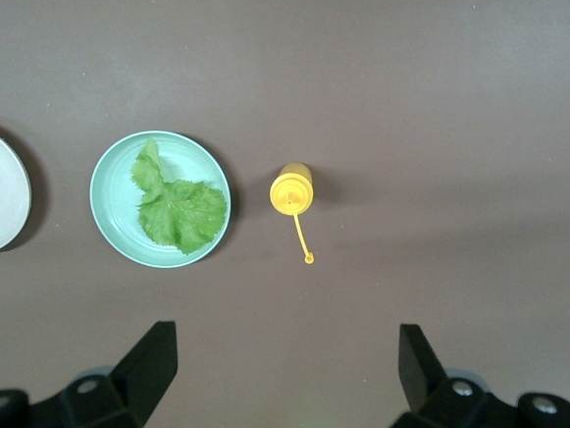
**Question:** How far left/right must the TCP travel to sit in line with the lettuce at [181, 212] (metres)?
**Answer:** 0.180 m to the left

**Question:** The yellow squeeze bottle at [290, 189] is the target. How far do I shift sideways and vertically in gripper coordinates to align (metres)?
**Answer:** 0.014 m to the left and 0.035 m up

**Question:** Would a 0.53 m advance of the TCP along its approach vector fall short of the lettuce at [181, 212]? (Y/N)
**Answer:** N

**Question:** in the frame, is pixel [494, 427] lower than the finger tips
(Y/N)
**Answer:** Y

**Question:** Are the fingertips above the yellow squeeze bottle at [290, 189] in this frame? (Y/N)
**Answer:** N

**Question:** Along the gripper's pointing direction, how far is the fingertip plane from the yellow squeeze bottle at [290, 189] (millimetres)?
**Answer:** 250 mm

